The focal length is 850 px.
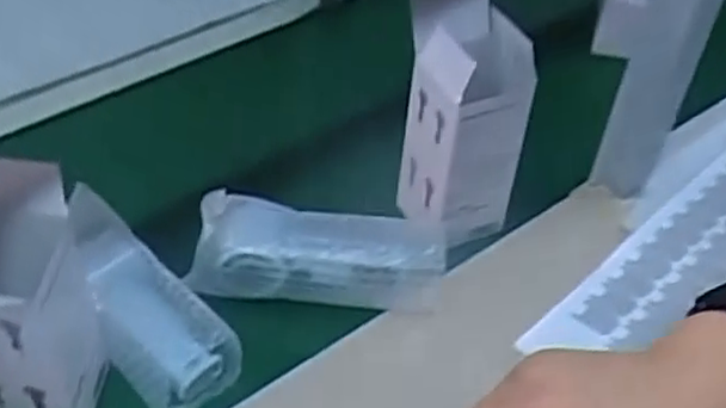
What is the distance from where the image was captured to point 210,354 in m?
0.611

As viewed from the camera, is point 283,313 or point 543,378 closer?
point 543,378

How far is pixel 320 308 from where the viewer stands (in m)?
0.704

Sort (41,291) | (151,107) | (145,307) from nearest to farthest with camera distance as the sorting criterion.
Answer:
(41,291) < (145,307) < (151,107)

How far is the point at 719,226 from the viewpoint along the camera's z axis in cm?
77.5

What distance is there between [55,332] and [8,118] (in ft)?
1.392

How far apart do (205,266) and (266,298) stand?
5.7cm

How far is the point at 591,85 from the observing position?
0.828 m

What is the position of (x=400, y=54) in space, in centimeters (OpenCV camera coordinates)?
(2.9, -11.8, 68.7)

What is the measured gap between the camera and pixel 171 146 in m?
0.929

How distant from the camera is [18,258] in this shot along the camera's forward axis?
0.530 m

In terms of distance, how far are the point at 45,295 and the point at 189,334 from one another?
112 mm

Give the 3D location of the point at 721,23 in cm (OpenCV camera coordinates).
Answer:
(30.0, -15.1, 74.8)

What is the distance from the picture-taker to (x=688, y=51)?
75.6 cm

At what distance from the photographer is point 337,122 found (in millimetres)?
838

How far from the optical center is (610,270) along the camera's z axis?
0.736 m

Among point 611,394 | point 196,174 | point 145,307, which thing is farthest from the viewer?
point 196,174

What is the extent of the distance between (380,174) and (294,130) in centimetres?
18.1

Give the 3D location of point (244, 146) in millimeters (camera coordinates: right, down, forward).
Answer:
(-125, -60, 893)

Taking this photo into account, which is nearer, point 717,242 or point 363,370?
point 363,370

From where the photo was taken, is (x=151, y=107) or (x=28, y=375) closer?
(x=28, y=375)

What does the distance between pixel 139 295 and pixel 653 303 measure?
16.58 inches

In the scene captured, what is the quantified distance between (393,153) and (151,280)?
37.9cm
